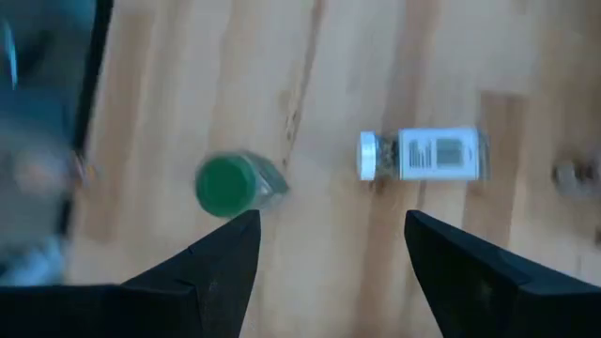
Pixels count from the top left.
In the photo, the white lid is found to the right of the gripper.
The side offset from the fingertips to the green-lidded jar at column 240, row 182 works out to 5 centimetres left.
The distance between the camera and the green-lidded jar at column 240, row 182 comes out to 20 centimetres.
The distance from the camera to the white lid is 26 centimetres.
